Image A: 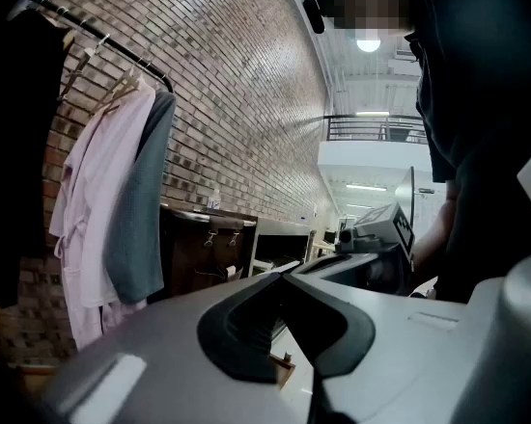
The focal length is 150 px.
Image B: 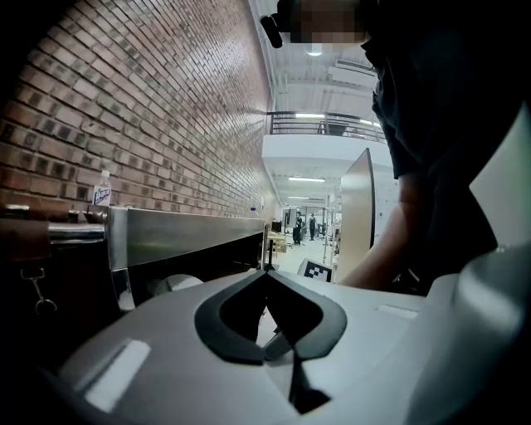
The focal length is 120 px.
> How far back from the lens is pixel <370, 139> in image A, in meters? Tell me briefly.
Pixel <370, 139> in image A sits 2.55 m from the camera.
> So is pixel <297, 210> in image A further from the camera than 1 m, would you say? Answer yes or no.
yes
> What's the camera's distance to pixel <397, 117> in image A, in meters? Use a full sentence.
The estimated depth of pixel <397, 117> in image A from the camera is 2.24 m.
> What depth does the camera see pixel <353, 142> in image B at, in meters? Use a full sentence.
The camera sees pixel <353, 142> in image B at a depth of 2.35 m.
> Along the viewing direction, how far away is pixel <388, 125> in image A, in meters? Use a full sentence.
From the lens, pixel <388, 125> in image A is about 2.35 m away.
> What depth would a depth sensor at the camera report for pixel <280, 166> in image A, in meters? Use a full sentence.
Looking through the camera, pixel <280, 166> in image A is about 1.69 m away.
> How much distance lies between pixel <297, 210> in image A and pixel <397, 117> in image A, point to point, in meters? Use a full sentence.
In the real scene, pixel <297, 210> in image A and pixel <397, 117> in image A are separated by 3.40 m, point to point.
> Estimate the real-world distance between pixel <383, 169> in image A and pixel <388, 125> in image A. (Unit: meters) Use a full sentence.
Going straight from pixel <383, 169> in image A to pixel <388, 125> in image A covers 1.21 m.
